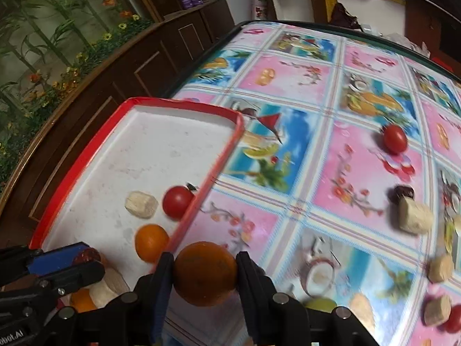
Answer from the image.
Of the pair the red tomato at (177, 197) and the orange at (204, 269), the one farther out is the red tomato.
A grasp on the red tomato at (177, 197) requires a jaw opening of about 0.026 m.
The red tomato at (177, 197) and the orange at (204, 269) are 0.106 m apart.
